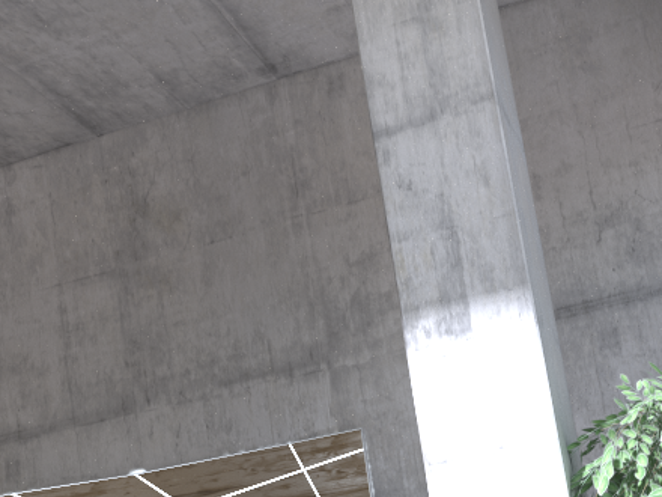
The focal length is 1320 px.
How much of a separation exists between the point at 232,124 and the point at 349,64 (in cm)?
81

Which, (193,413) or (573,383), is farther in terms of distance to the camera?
(193,413)

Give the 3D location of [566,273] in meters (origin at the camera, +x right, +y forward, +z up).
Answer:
(1.30, 7.60, -0.15)

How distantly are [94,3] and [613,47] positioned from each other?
2907mm

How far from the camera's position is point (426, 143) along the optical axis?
435 cm

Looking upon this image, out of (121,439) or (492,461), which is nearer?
(492,461)

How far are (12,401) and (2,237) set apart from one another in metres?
1.14

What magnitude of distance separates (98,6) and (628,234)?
3.14 m

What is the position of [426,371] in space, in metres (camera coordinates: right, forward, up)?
(0.30, 4.13, -0.38)

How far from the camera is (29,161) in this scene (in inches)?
352

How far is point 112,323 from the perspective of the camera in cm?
840

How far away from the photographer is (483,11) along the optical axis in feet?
14.7

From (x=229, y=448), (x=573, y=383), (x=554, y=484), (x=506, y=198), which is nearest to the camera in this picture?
(x=554, y=484)

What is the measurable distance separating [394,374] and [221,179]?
1.72 m

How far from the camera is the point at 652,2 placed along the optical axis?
25.9ft

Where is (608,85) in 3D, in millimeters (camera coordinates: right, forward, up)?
(1534, 7842, 882)

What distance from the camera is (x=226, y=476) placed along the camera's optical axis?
7839 mm

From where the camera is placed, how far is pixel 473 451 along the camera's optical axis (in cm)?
402

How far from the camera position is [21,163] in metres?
8.95

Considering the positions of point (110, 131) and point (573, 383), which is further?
point (110, 131)

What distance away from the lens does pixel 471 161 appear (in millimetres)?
4280

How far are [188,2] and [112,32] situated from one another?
0.49m

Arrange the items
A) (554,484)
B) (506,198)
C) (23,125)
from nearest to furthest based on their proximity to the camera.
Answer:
(554,484)
(506,198)
(23,125)
